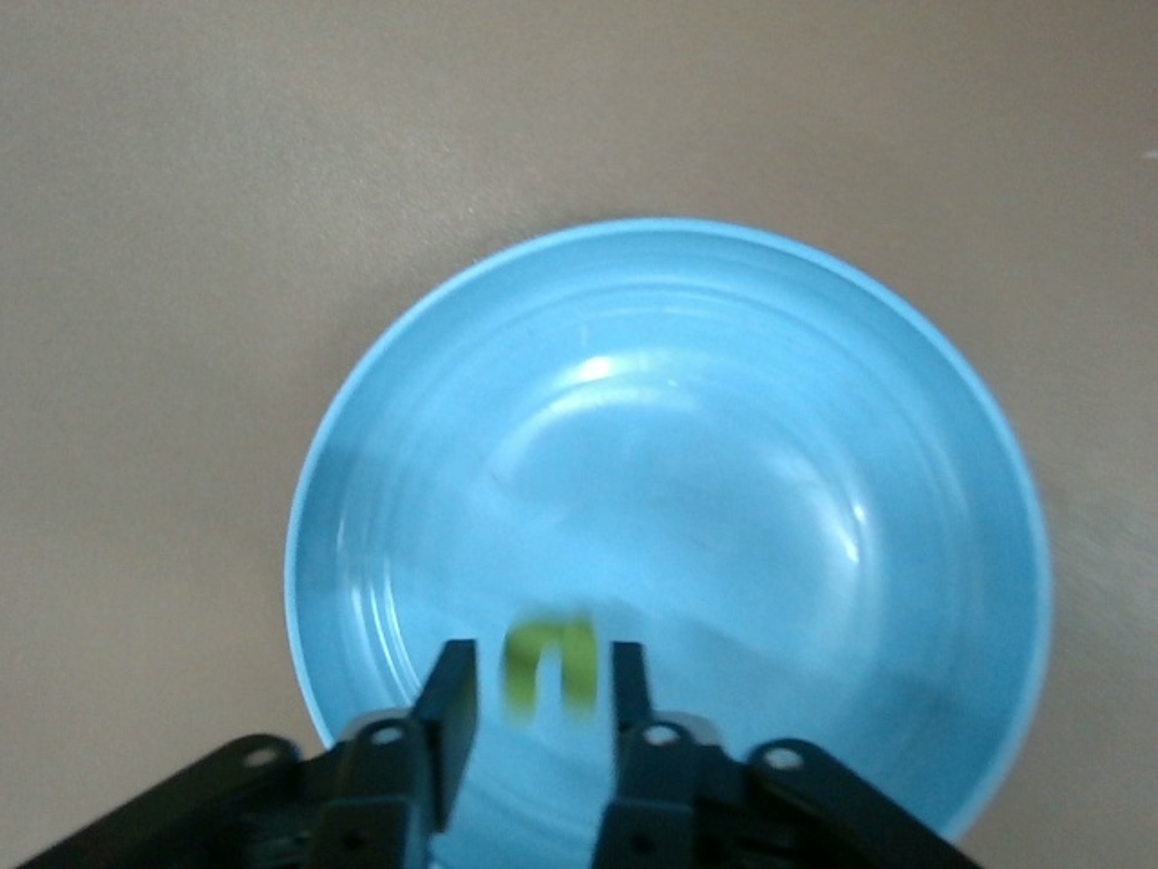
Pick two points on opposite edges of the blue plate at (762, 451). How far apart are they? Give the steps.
Actual size ~ 19.6 cm
Edge pixels: (286, 567), (1041, 512)
Size in pixels = sqrt((1041 - 286)**2 + (567 - 512)**2) = 757 px
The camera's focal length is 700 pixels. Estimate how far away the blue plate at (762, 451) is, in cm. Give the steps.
Distance from the camera = focal length * actual size / size in pixels = 700 * 19.6 / 757 = 18.1 cm
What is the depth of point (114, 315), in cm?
21.2
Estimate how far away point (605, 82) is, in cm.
19.4
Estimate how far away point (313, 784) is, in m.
0.111
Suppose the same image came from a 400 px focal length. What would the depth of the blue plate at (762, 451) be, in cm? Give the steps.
Distance from the camera = focal length * actual size / size in pixels = 400 * 19.6 / 757 = 10.4 cm
